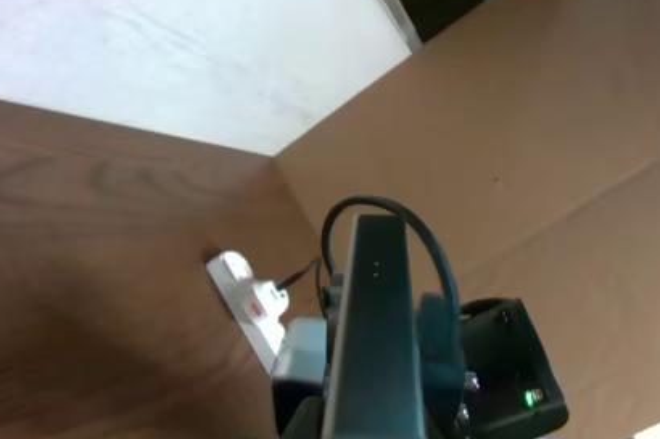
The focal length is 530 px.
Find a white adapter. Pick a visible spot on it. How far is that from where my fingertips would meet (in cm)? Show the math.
Where the fingertips would meet: at (359, 426), depth ≈ 9.5 cm
White adapter: at (255, 298), depth ≈ 63.6 cm
Ahead = object depth - fingertip depth = 63.6 - 9.5 = 54.1 cm
Right of the fingertips ≈ -13.2 cm
Down from the fingertips ≈ 3.5 cm
Straight-line distance = √(ahead² + right² + down²) = √(54.1² + (-13.2)² + 3.5²) = 55.8 cm
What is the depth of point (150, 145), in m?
0.711
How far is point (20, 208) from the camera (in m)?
0.461
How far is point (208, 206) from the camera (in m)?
0.762
